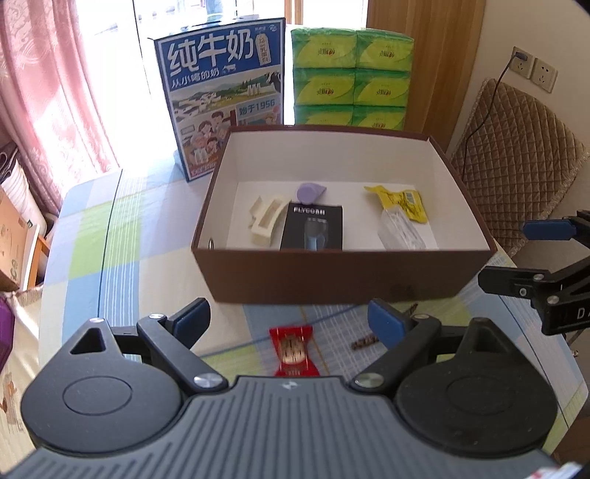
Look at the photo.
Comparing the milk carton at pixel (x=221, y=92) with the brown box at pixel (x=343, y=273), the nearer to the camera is the brown box.
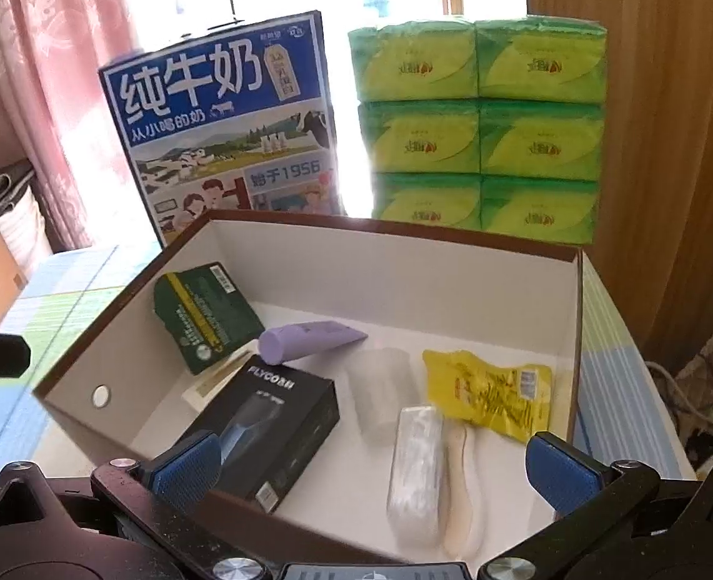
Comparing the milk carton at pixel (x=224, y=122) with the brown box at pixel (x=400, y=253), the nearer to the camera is the brown box.
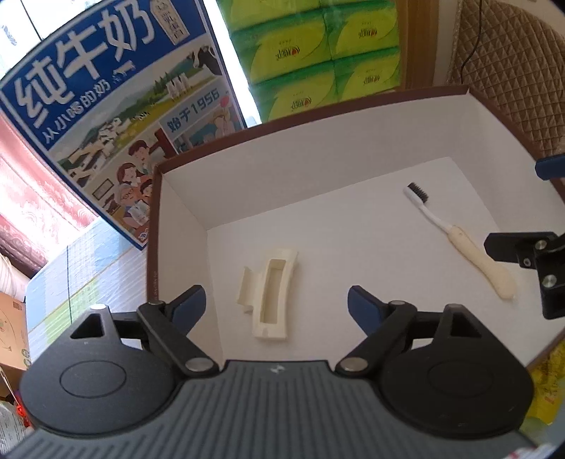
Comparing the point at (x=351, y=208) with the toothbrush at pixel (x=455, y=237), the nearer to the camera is the toothbrush at pixel (x=455, y=237).
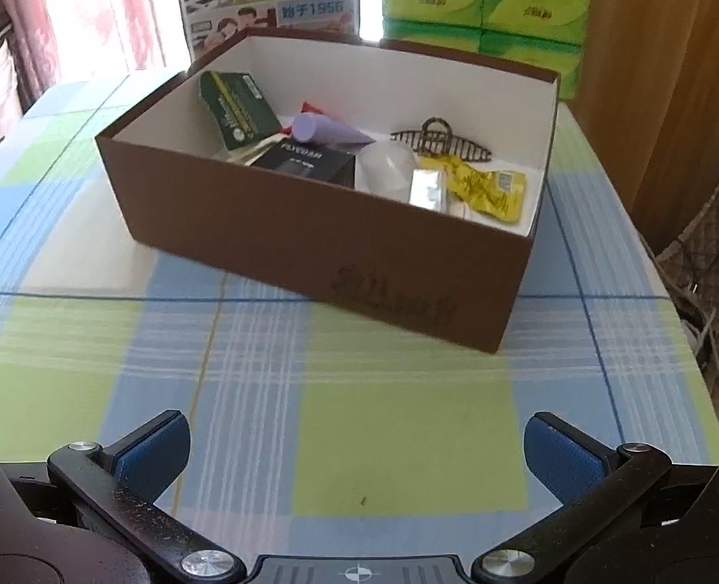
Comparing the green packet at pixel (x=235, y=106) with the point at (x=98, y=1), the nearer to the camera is the green packet at pixel (x=235, y=106).
